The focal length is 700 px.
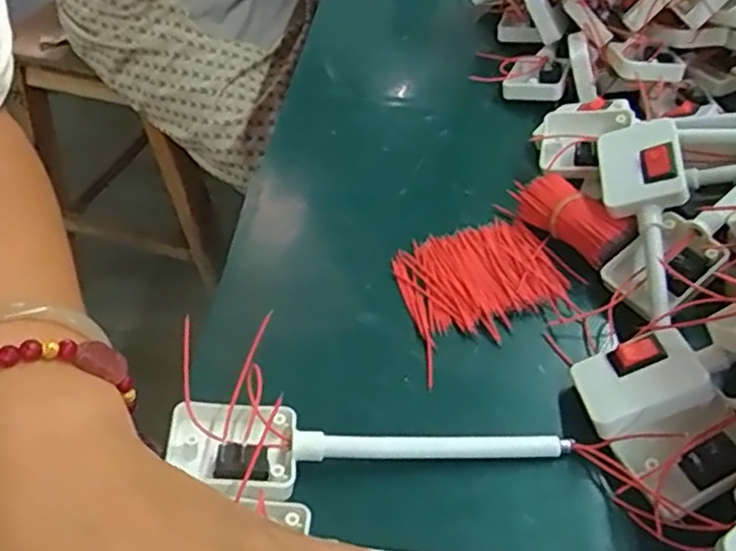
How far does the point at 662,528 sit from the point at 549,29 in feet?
1.07

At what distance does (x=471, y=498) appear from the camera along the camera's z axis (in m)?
0.27

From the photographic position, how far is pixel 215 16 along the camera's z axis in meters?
0.83

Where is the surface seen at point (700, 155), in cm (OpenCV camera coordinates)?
(17.2, -6.2, 36.3)

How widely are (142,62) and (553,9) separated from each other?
1.749 feet

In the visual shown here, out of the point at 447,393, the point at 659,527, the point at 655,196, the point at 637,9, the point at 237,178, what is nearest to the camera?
the point at 659,527

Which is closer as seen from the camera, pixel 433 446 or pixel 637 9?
pixel 433 446

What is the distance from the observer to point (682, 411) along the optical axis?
0.27m

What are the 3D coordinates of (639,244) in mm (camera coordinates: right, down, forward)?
(130, -15, 335)

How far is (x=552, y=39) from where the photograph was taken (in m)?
0.46

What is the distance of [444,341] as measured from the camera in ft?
1.05

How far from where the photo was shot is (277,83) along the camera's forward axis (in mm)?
835

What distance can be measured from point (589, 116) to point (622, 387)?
16.8 cm

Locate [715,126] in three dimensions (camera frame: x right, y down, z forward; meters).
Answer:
(0.175, -0.075, 0.353)

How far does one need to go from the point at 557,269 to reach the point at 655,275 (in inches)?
1.88

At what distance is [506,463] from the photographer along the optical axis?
0.28 metres

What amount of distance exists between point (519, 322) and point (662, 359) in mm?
69

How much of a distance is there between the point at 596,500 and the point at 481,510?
0.04 m

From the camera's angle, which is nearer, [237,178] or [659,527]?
[659,527]

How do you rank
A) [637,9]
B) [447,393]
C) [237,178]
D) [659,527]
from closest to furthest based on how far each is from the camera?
[659,527] < [447,393] < [637,9] < [237,178]

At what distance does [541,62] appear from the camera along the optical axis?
461mm

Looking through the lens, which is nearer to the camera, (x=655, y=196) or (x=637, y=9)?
(x=655, y=196)

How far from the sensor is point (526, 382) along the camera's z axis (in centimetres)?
30.5
